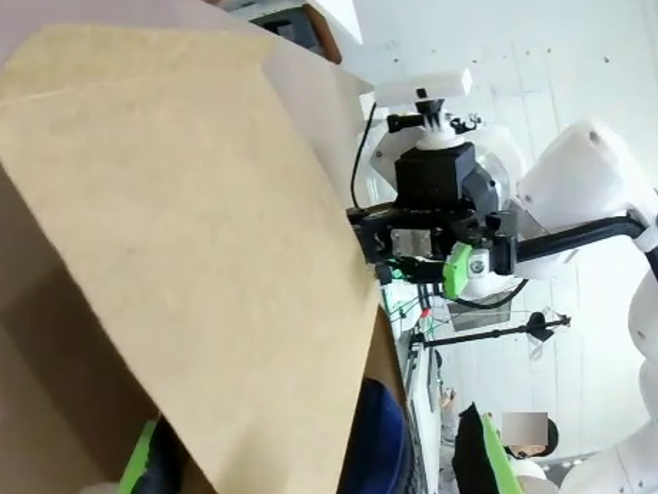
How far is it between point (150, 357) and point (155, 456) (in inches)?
1.01

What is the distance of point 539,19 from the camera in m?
2.77

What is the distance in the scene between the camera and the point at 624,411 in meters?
3.38

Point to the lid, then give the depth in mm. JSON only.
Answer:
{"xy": [186, 248], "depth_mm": 159}

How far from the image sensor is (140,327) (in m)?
0.13

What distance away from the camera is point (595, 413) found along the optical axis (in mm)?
3444

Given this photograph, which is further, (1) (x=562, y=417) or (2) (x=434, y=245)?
(1) (x=562, y=417)

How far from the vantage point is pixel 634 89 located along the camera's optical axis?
277.4 centimetres

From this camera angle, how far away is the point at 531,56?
9.405 ft

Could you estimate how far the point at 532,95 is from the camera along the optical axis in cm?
294.6

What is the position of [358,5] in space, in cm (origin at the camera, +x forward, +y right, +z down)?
(292.0, 19.8, -146.4)

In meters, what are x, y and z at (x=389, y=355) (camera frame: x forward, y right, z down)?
(0.377, 0.046, 0.080)

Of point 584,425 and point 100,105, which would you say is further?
point 584,425

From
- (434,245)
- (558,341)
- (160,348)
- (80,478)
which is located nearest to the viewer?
(160,348)

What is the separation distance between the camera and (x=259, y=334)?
0.600ft

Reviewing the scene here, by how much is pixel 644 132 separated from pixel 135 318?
3.50 meters

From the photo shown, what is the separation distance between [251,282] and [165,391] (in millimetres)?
71

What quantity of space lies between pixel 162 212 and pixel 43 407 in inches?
3.47
